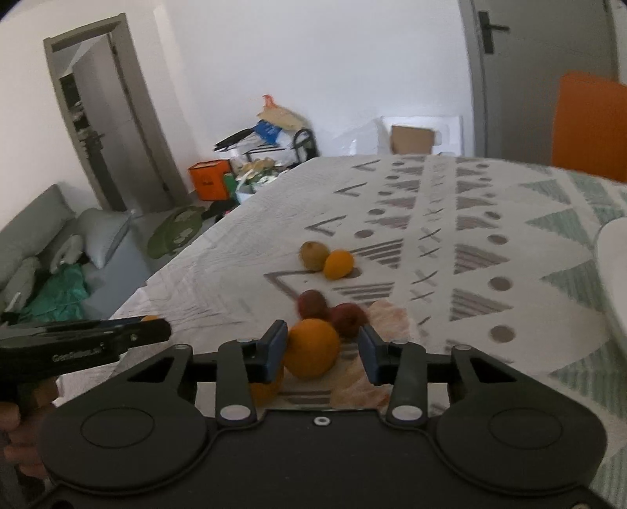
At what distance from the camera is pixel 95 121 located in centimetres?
201.0

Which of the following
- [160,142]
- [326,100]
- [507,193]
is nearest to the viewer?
[507,193]

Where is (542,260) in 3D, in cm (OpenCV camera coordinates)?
(19.0, 0.1, 20.1)

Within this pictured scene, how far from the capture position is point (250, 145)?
186.3 centimetres

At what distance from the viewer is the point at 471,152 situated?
1.401m

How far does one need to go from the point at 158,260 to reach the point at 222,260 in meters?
1.964

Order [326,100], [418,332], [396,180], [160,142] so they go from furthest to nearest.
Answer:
[160,142]
[326,100]
[396,180]
[418,332]

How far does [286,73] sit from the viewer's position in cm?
160.3

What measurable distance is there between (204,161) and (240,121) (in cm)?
64.1

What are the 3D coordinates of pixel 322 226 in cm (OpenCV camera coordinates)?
(0.1, -3.6, 31.6)

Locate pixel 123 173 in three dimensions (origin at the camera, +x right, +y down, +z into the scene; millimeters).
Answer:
(-2062, -896, 2443)

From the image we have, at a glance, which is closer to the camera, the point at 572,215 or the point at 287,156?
the point at 572,215

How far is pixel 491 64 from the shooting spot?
1.039 meters

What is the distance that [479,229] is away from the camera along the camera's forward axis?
0.820 feet

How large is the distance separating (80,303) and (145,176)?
1.757m

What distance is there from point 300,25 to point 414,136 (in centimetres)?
97.0

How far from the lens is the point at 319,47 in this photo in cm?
140.4

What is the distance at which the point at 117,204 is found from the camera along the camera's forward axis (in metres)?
2.568

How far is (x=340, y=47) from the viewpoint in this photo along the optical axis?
135.9 cm

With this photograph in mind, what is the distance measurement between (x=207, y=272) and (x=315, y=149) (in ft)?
5.704

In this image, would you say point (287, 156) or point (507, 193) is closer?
point (507, 193)

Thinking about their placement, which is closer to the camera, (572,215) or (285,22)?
(572,215)

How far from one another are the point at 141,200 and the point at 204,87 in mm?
1443
